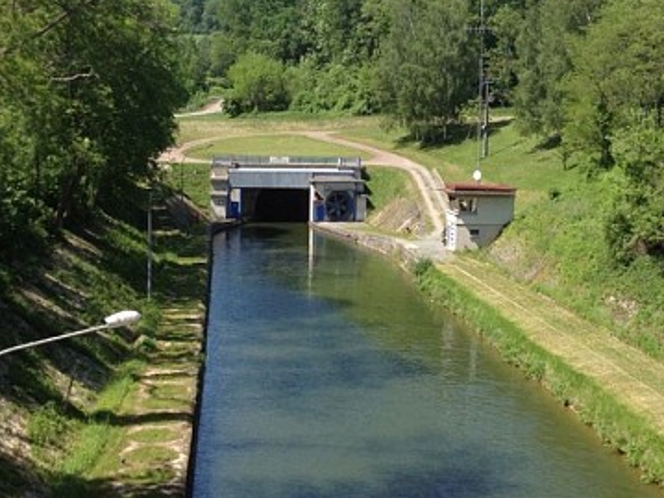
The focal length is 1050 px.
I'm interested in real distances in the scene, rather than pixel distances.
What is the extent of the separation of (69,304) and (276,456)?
11871 millimetres

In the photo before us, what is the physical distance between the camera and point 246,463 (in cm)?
2723

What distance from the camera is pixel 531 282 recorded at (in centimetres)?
4719

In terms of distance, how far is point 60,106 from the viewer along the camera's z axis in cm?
2792

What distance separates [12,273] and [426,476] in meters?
15.9

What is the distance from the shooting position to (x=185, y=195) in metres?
73.5

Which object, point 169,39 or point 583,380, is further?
point 169,39

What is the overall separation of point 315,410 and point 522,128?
4467cm

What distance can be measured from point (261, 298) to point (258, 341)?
8.35 m

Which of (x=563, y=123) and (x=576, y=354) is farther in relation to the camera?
(x=563, y=123)

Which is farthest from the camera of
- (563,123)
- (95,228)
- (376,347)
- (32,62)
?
(563,123)

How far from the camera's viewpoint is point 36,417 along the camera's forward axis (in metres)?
25.7

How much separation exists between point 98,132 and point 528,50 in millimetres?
39070

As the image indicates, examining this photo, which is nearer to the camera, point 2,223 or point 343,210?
point 2,223

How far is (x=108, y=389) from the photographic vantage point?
3055cm

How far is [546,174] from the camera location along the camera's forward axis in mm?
66912

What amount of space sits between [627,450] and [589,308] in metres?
13.6

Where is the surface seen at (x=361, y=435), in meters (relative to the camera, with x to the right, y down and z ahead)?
(0.83, 5.19, 29.53)

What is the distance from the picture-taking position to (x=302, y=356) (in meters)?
38.3

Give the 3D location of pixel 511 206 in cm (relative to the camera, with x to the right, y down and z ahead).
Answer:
(935, -222, 5477)

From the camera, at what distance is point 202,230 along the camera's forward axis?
66.8m

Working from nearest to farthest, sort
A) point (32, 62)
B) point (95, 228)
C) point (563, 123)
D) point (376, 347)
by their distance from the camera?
1. point (32, 62)
2. point (376, 347)
3. point (95, 228)
4. point (563, 123)

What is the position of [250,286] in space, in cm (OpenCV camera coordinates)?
(-401, 181, 5216)
